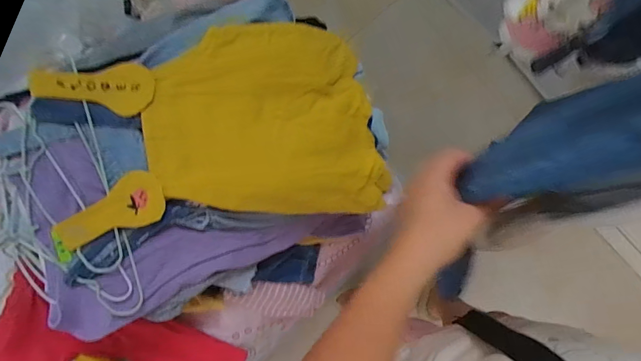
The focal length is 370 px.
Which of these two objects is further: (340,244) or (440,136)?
(440,136)

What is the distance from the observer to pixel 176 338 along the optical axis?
2.340 feet

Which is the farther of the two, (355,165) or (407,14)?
(407,14)

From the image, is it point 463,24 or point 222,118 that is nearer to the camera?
point 222,118

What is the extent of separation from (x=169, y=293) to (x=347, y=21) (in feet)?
3.325

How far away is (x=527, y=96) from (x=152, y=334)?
4.028ft

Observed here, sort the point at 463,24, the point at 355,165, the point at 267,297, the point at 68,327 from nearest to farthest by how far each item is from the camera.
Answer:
the point at 68,327, the point at 355,165, the point at 267,297, the point at 463,24

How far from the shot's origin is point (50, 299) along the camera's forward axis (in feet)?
1.500

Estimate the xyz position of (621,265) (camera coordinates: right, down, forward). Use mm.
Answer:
(988, 280, 1226)

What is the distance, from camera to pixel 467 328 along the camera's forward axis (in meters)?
0.421

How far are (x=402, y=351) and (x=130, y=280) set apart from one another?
370 millimetres

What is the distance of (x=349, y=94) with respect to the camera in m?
0.620

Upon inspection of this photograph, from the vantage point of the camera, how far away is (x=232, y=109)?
1.745 ft

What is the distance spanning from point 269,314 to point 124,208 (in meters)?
0.371

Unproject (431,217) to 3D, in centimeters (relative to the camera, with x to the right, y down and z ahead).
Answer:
(9.9, 3.3, 33.3)

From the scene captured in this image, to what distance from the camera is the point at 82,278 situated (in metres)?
0.471

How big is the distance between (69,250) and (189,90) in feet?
0.834

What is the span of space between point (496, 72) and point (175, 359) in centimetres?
120.4

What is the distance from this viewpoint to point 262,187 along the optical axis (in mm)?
542

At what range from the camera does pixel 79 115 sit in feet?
1.615

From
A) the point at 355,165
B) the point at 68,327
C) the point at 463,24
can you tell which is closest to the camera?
the point at 68,327

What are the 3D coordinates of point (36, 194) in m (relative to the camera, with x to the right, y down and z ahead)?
(-0.359, 0.018, 0.472)

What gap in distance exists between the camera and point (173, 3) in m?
0.773
